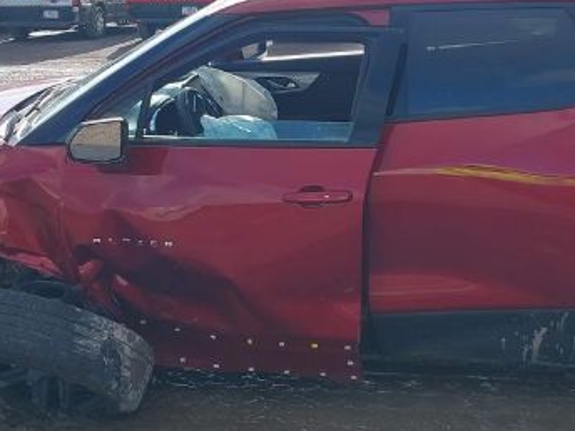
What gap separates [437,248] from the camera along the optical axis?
421 cm

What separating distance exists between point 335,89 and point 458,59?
1.14 metres

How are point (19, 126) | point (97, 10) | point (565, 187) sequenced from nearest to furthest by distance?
point (565, 187) < point (19, 126) < point (97, 10)

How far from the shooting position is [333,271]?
14.0 feet

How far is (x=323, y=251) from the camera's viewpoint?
4249 mm

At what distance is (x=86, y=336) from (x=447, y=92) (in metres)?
1.70

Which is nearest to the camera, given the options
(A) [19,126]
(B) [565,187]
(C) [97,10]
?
(B) [565,187]

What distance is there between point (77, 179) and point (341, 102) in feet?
4.21

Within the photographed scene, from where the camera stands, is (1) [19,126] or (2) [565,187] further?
(1) [19,126]

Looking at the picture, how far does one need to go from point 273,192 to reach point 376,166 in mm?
417

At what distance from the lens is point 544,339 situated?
4.27 m

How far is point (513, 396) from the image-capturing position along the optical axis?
15.1ft

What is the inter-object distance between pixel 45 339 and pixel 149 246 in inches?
21.2

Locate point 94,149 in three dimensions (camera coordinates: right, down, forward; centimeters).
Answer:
(-76, -26, 437)

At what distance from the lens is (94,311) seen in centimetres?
452

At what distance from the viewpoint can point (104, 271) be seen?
452 centimetres

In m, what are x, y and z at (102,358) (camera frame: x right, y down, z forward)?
(-0.71, 0.55, 4.28)

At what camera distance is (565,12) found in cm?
424

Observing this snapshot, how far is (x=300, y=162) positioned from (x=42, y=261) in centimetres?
115

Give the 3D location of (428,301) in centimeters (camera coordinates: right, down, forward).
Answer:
(56, 34, 426)

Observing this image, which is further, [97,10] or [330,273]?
[97,10]

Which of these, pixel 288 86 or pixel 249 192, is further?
pixel 288 86

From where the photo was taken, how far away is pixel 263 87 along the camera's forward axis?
5425mm
